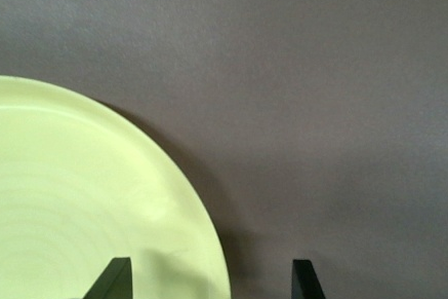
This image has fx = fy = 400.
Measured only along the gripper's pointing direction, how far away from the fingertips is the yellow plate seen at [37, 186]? 0.007 m
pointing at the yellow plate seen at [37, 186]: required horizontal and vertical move 0.075 m to the left and 0.037 m up
